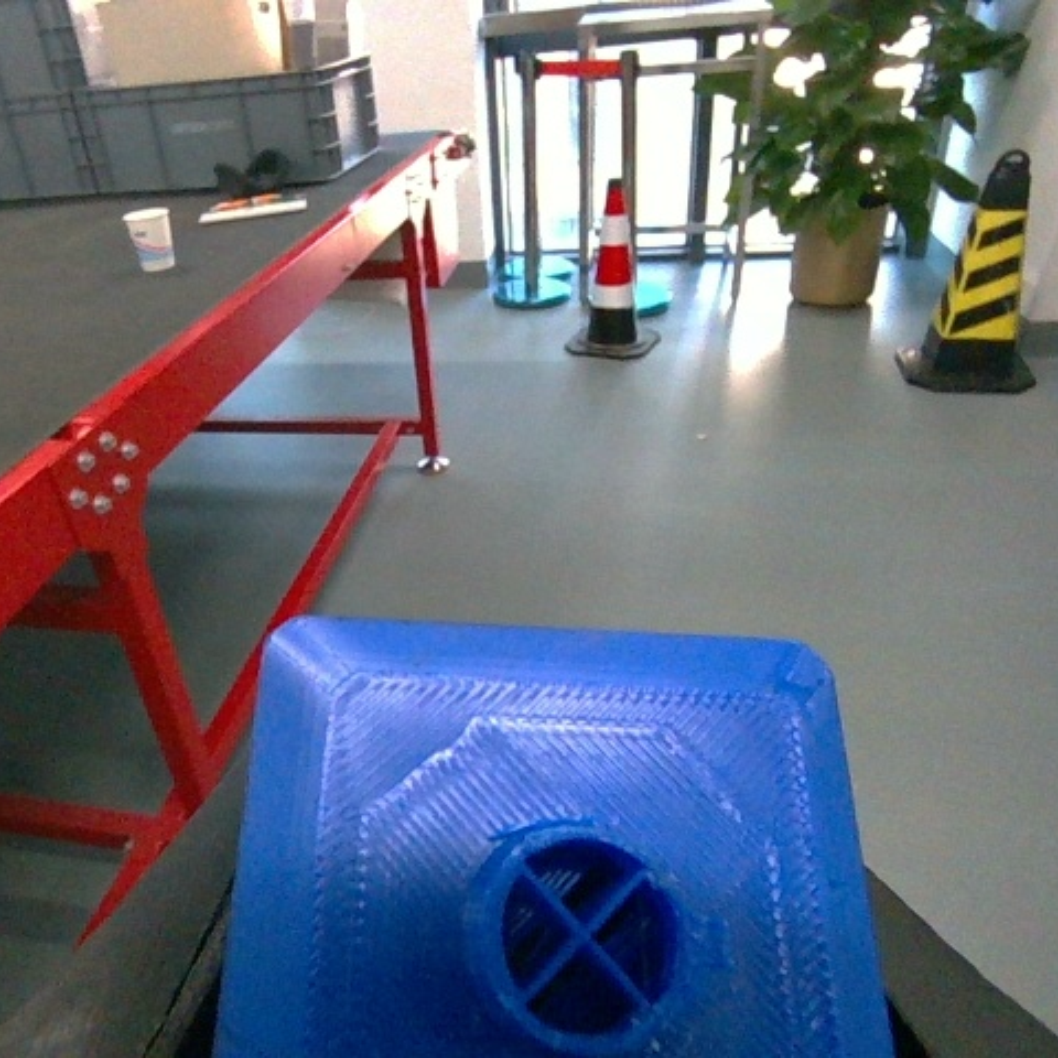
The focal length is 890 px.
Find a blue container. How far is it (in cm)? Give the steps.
Position in the image: (527, 838)
Edges: (243, 838), (856, 838)
Size in pixels = 856 - 243 = 613 px
Actual size: about 4.5 cm
Distance = focal length * actual size / size in pixels = 890 * 4.5 / 613 = 6.5 cm
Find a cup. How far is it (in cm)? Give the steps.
Position in the image: (150, 225)
Edges: (145, 211), (154, 270)
Size in pixels = sqrt((154 - 145)^2 + (270 - 211)^2) = 60 px
Actual size: about 9.1 cm
Distance = focal length * actual size / size in pixels = 890 * 9.1 / 60 = 135.0 cm
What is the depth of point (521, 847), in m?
0.061
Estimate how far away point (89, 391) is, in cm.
99.3
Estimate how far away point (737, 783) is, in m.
0.065
